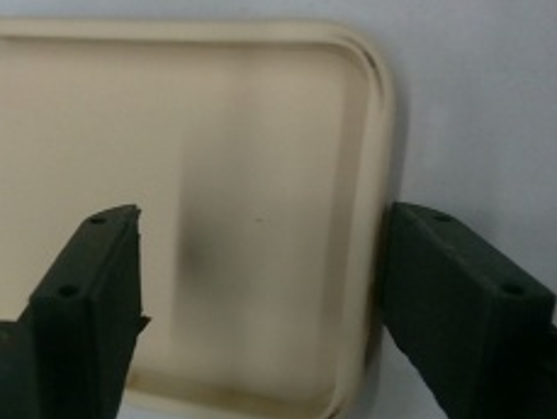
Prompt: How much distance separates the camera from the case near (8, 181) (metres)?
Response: The case near (8, 181) sits about 0.128 metres away.

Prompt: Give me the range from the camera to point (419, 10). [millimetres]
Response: Looks like 106 millimetres.

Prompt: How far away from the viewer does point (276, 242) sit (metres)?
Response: The depth is 0.117 metres.

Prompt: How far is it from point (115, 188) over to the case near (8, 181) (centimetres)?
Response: It comes to 3.0 centimetres.

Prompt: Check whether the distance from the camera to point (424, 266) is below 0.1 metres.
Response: Yes

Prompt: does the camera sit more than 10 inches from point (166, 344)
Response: No

